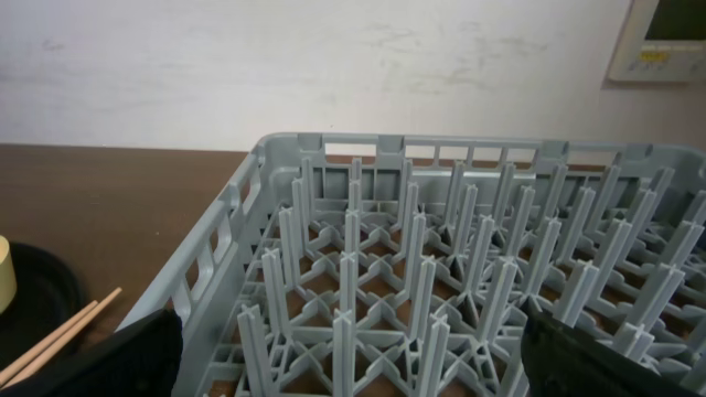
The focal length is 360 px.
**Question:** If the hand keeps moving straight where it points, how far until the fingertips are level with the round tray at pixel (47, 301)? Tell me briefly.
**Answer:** 176 mm more.

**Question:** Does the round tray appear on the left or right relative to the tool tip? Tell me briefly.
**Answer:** Left, no doubt.

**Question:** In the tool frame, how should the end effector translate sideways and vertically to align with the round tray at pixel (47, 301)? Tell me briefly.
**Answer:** Shift 271 mm to the left and 145 mm down.

